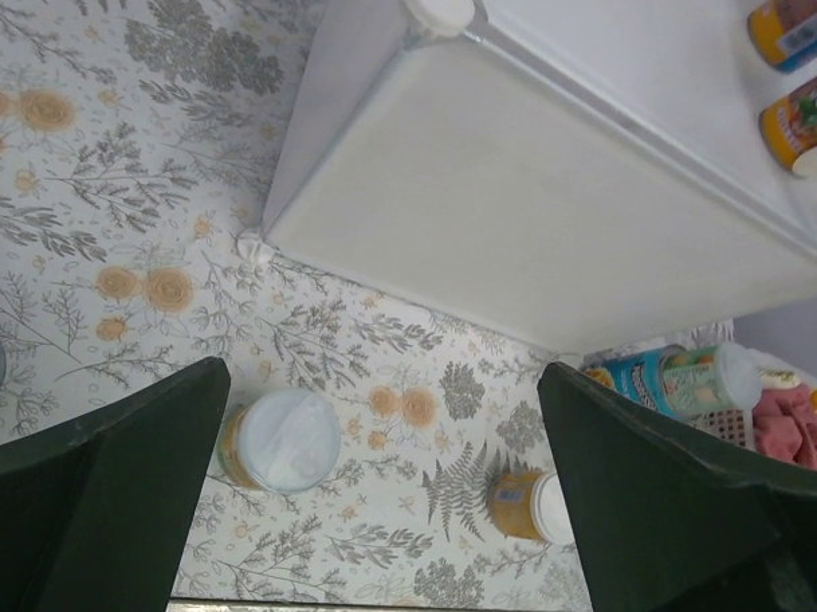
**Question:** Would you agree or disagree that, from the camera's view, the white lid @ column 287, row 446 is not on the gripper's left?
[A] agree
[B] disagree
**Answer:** B

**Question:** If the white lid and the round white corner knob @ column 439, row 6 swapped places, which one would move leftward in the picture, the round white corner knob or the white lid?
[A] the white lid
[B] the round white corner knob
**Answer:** B

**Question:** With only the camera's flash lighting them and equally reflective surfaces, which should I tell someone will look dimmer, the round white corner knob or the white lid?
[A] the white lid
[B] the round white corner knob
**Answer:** A

